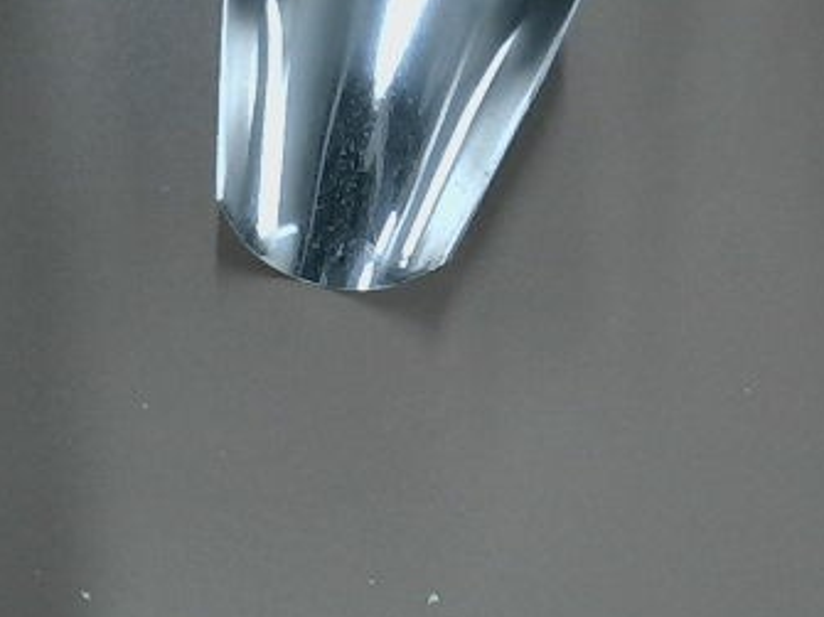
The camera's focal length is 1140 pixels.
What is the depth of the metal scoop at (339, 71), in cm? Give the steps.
True size ≈ 8.7 cm
Edges: (222, 69), (542, 76)
Apparent size = sqrt((542 - 222)^2 + (76 - 69)^2) = 320 px
Depth = focal length * true size / apparent size = 1140 * 8.7 / 320 = 31.0 cm
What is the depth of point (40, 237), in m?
0.334
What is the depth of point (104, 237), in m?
0.335
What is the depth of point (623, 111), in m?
0.340
